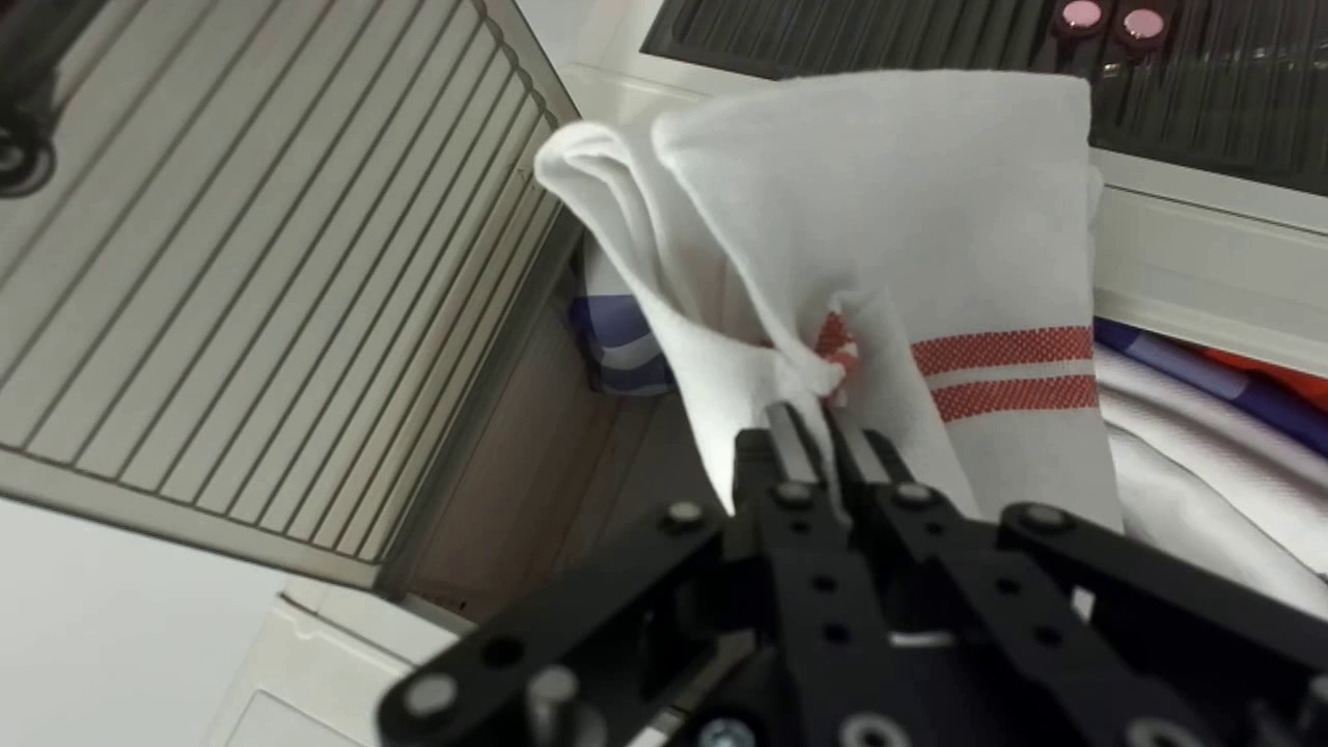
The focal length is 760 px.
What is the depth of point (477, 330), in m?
0.299
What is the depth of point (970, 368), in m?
0.200
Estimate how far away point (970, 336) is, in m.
0.202
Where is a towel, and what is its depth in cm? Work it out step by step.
Pixel: (1261, 470)
Edges: (1199, 480), (1243, 413)
Apparent span = sqrt((1243 - 1199)**2 + (480 - 413)**2) = 80 px
Actual span ~ 3.3 cm
Distance from the camera = focal length * actual span / apparent span = 760 * 3.3 / 80 = 31.4 cm
